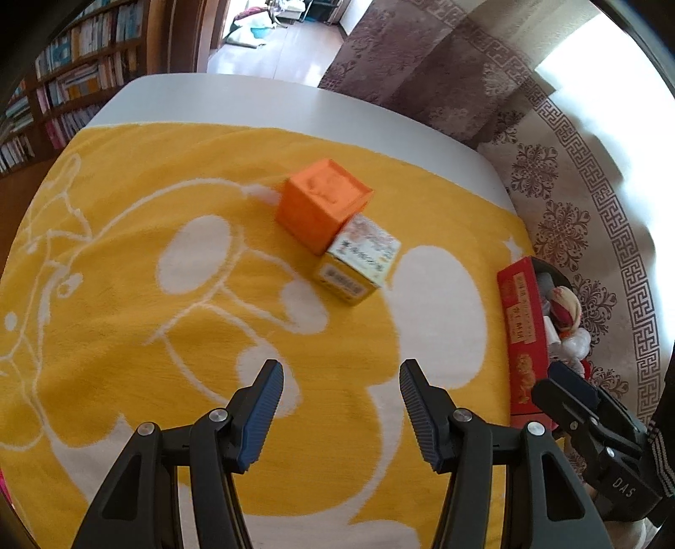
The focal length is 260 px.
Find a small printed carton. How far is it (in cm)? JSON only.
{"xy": [357, 262], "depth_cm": 17.8}
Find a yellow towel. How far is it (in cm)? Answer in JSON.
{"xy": [153, 279], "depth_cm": 16.0}
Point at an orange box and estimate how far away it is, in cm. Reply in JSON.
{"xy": [319, 199], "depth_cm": 18.0}
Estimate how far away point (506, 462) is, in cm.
6.1
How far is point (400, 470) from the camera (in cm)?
18.0
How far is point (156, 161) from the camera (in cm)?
18.7
